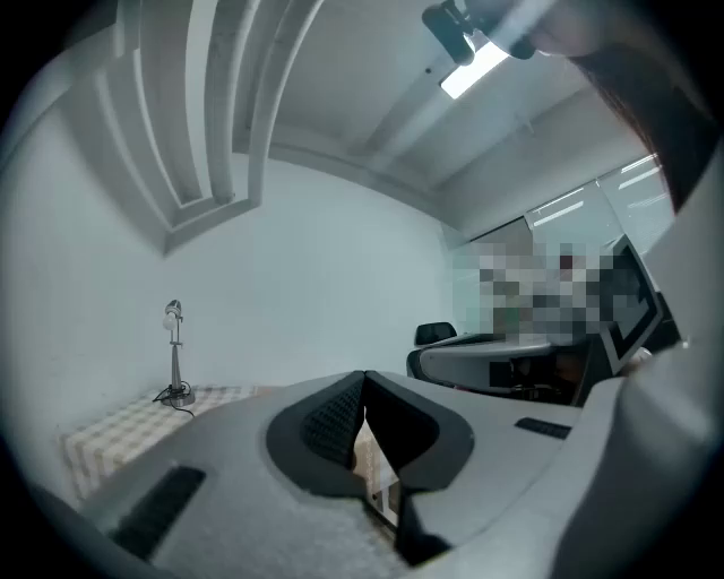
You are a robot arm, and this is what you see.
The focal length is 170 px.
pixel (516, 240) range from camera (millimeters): 2137
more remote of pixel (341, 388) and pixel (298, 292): pixel (298, 292)
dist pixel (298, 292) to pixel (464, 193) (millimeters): 3057
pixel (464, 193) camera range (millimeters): 2434
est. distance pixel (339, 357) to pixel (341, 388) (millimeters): 1017
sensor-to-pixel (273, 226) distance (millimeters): 1006
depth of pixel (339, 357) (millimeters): 1015
